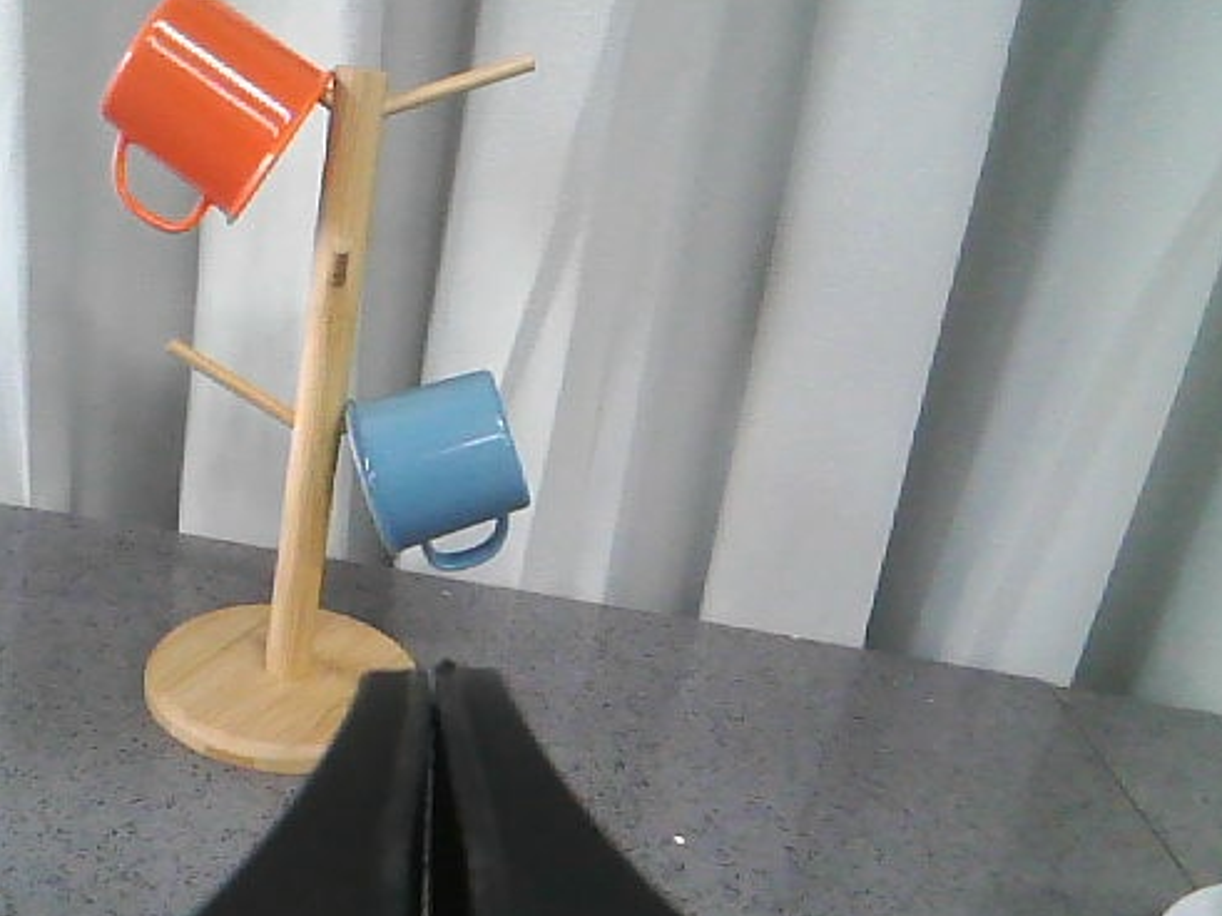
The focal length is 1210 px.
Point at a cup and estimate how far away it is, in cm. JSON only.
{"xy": [439, 466], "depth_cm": 51.8}
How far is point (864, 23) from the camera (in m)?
0.595
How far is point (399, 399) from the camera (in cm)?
53.4
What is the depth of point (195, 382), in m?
0.705
